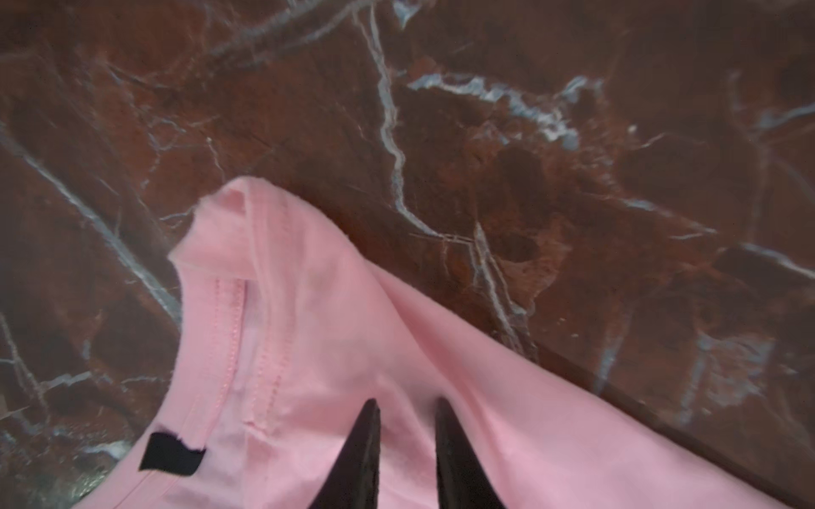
the pink t-shirt near (264,377) lateral side ... left
fingertip plane to the pink t-shirt near (264,377) ... 1.3 cm
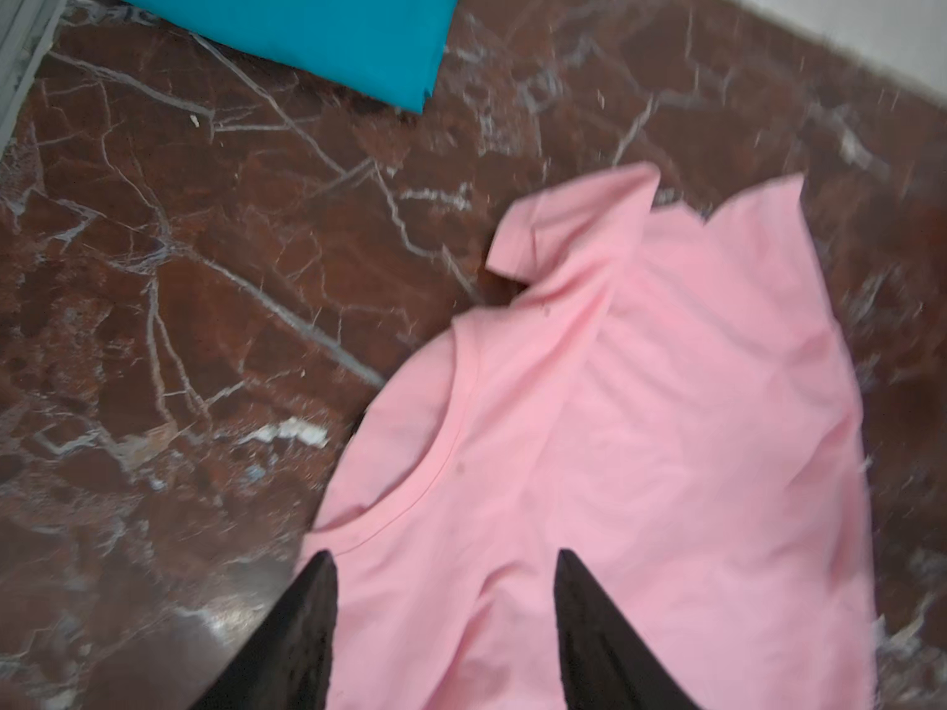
the pink t-shirt near (629,419) lateral side ... right
fingertip plane to the pink t-shirt near (629,419) ... 20.6 cm
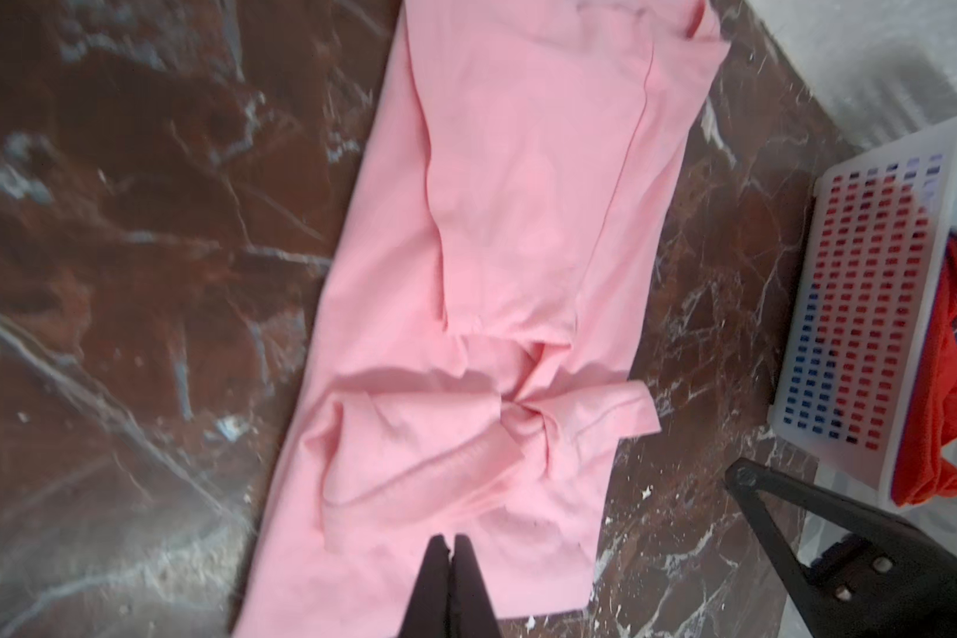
the pink shirt near (469,407) lateral side ... right
fingertip plane to the pink shirt near (469,407) ... 11.8 cm
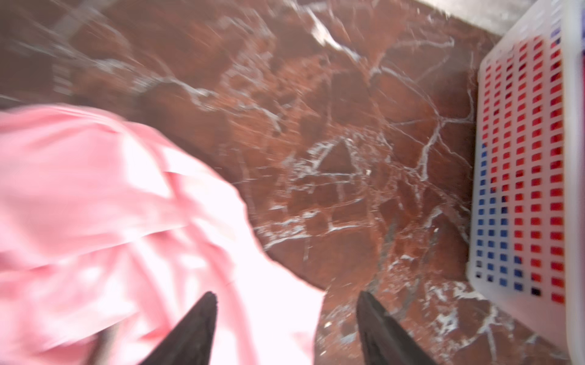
the basket near (527,259) lateral side ... right
fingertip plane to the basket near (527,259) ... 6.2 cm
